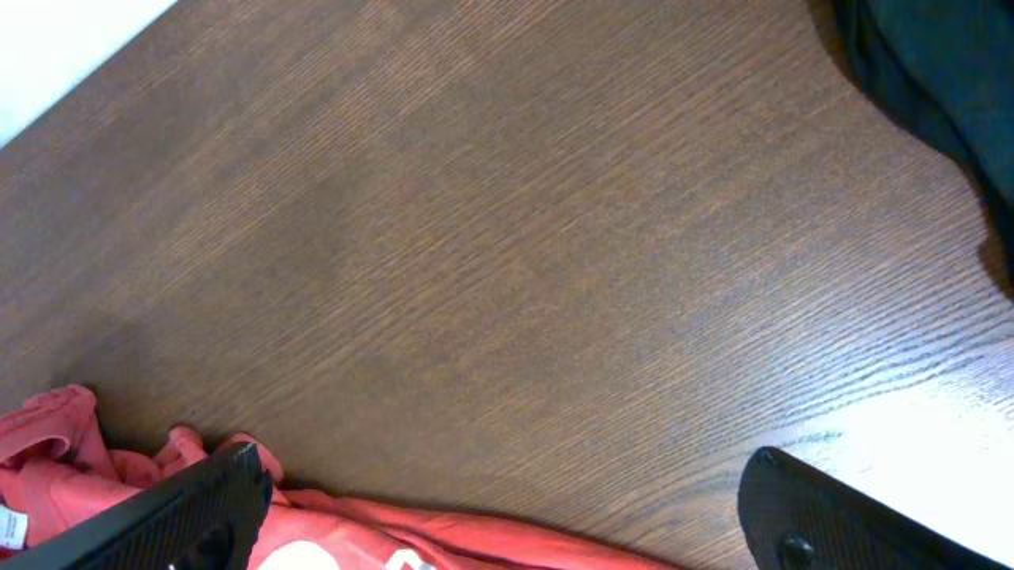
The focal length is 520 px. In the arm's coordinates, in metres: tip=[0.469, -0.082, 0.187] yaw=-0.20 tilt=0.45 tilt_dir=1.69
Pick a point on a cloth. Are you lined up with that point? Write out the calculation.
Cloth: pixel (68, 477)
Going straight down, the gripper lands at: (555, 347)
Gap right in the image ~ -0.268 m
Gap up in the image ~ -0.076 m
Image right, in the arm's axes = (cos(yaw), sin(yaw)) = (cos(-0.20), sin(-0.20)) = (0.980, -0.199)
Image up, in the arm's axes = (-sin(yaw), cos(yaw)) = (0.199, 0.980)
Move = gap right * image right + gap up * image up = -0.268 * (0.980, -0.199) + (-0.076) * (0.199, 0.980) = (-0.278, -0.021) m
New position = tip + move = (0.469, -0.082) + (-0.278, -0.021) = (0.191, -0.103) m
Length of the move = sqrt((-0.278)**2 + (-0.021)**2) = 0.279 m
Lined up (within 0.02 m)? 0.279 >= 0.02, so no
